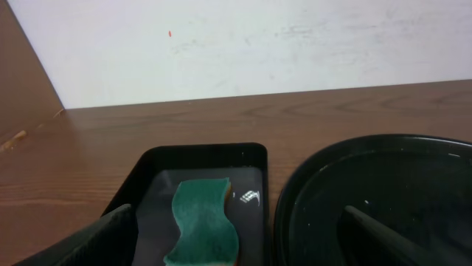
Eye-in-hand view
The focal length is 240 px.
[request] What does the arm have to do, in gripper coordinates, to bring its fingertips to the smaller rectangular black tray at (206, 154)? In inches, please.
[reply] 1.8 left / 4.7 down / 9.6 forward
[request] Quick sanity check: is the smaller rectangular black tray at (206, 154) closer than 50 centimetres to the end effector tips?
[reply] yep
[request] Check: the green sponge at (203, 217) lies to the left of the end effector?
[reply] yep
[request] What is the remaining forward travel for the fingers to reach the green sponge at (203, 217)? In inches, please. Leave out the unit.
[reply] 4.9
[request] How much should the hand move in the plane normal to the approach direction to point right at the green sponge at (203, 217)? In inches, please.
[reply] 1.5 left / 5.0 down
